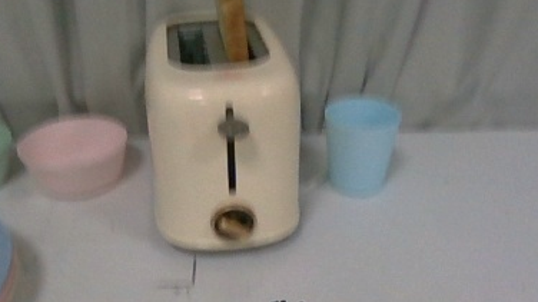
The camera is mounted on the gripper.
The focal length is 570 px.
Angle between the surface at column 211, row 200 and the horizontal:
84°
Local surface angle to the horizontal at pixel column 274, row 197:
86°
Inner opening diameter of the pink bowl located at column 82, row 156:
0.109 metres
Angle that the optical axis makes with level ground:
29°
